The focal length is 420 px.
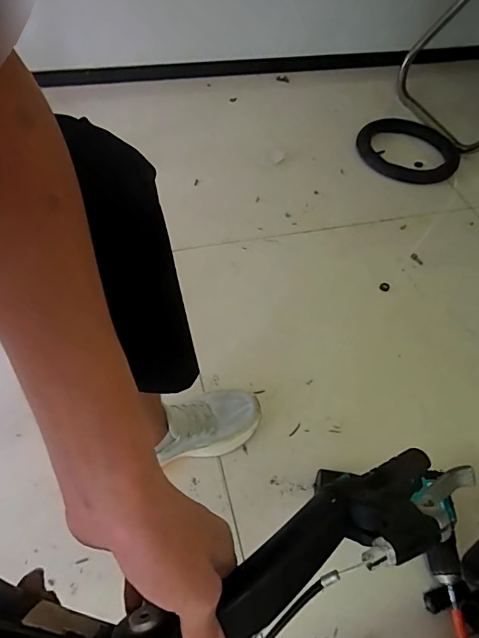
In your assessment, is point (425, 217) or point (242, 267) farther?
point (425, 217)

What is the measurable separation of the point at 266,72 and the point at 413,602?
150.6cm

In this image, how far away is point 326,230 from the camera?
3.375 feet

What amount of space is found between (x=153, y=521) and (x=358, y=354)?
2.251ft

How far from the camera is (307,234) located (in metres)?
1.016

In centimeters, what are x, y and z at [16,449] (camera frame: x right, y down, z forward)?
(-36.1, 21.1, 67.8)

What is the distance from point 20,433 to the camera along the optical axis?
2.243 ft

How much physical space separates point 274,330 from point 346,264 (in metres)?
0.267

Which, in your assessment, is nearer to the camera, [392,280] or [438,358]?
[438,358]

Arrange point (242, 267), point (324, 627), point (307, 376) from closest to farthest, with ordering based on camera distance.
1. point (324, 627)
2. point (307, 376)
3. point (242, 267)

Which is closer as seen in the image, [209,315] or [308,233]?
[209,315]

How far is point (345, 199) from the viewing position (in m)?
1.073

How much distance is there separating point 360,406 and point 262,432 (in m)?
0.187

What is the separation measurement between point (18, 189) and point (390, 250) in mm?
933

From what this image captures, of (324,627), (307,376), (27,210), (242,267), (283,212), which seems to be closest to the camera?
(27,210)

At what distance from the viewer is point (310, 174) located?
1112mm

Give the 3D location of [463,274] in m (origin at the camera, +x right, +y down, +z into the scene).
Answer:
(0.511, -0.102, 0.958)

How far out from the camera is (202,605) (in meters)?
0.204

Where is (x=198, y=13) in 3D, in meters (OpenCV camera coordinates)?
(-0.085, -0.640, 0.877)

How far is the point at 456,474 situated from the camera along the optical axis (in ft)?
0.949

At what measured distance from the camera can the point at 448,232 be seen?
103.4 centimetres

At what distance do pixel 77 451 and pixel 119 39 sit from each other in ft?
4.114

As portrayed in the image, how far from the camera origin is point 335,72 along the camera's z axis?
1.501 meters
